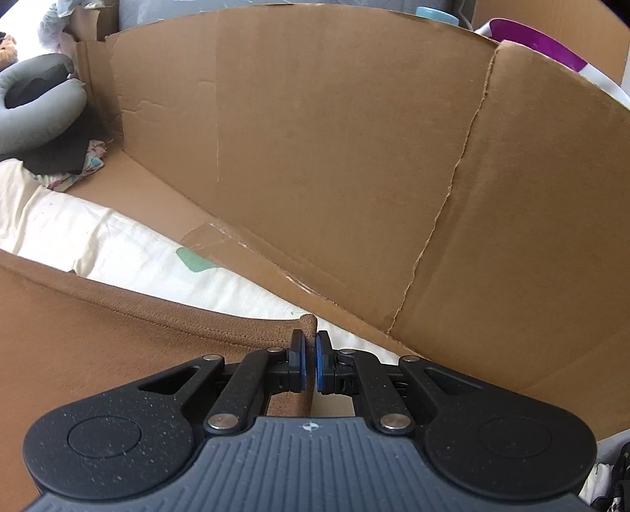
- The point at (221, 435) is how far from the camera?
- 5.3 centimeters
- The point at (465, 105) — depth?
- 9.7 centimeters
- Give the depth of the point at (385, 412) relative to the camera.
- 6.1 centimeters
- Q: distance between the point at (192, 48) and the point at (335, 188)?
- 18.4 centimeters
